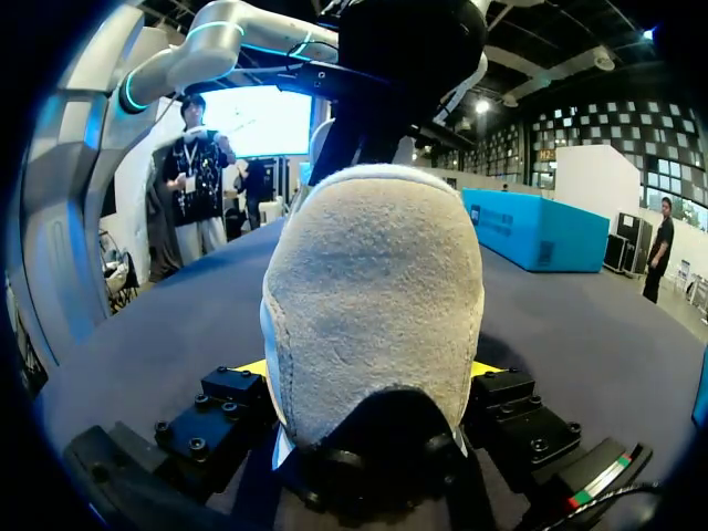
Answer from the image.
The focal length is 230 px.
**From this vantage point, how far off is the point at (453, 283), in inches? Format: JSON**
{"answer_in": 2.4}

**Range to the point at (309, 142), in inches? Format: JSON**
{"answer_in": 64.5}

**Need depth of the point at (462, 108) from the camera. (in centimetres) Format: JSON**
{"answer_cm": 501.0}

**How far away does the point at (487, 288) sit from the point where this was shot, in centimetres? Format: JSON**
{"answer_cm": 29.2}

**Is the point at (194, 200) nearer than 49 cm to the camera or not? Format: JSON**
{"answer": false}

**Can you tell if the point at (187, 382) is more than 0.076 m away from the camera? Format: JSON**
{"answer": true}

